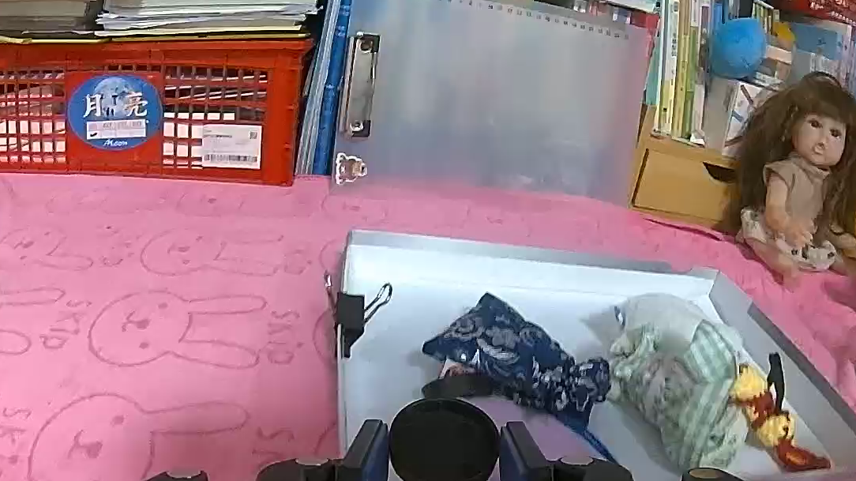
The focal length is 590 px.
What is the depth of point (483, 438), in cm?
15.6
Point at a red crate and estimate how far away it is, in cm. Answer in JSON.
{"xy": [133, 110], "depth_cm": 50.1}
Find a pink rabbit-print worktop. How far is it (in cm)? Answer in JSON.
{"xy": [133, 285], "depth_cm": 35.0}
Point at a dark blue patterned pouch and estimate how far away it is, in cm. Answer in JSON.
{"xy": [514, 355], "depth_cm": 29.4}
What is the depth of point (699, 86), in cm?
67.6
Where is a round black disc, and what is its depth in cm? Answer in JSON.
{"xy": [445, 445], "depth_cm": 15.4}
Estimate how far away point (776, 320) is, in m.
0.48
